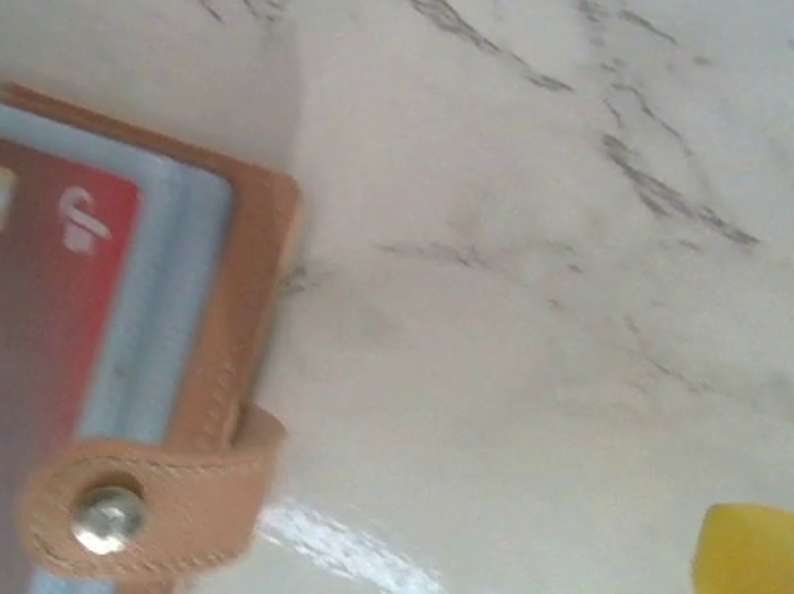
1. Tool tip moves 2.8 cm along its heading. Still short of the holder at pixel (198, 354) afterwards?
yes
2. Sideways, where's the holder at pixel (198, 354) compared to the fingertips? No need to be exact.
Should be 2 cm to the left.
